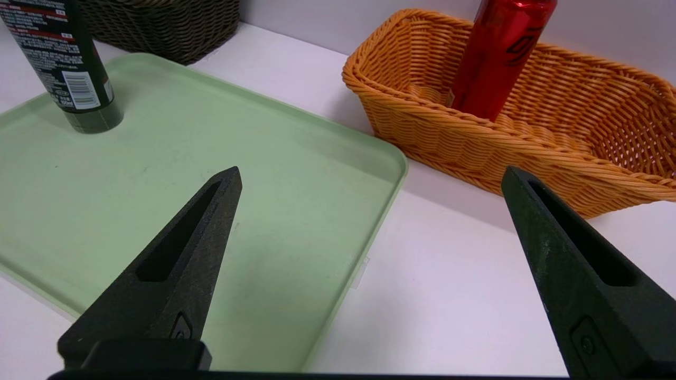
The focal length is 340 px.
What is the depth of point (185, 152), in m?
0.337
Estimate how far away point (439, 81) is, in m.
0.426
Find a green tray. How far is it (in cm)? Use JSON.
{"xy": [159, 174], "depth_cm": 31.5}
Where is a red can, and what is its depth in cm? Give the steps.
Position in the image: (498, 52)
Endpoints: (468, 41), (526, 62)
Span in pixels = sqrt((526 - 468)^2 + (62 - 41)^2) = 62 px
Real span ≈ 5.4 cm
Distance from the camera = focal length * real span / span in pixels = 340 * 5.4 / 62 = 29.6 cm
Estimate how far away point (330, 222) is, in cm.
29.5
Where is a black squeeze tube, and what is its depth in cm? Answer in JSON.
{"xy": [57, 64], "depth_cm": 29.4}
